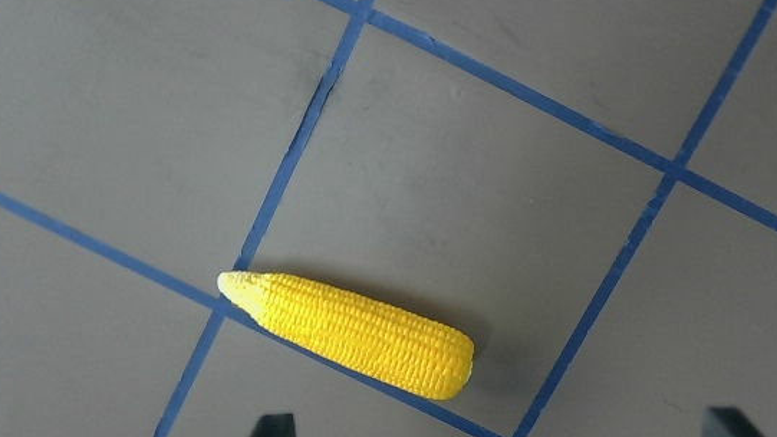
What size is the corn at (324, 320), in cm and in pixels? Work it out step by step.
True size ≈ 18.3 cm
Edge pixels: (218, 282), (469, 373)
Size in the image = √((469 - 218)² + (373 - 282)²) = 267 px
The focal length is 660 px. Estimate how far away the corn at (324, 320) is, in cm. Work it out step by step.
Distance from the camera = focal length · true size / size in the image = 660 · 18.3 / 267 = 45.2 cm
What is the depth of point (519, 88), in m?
0.453
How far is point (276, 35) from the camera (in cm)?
45.2
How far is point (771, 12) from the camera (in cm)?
43.9
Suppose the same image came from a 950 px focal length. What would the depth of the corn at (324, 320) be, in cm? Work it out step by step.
Distance from the camera = focal length · true size / size in the image = 950 · 18.3 / 267 = 65.1 cm
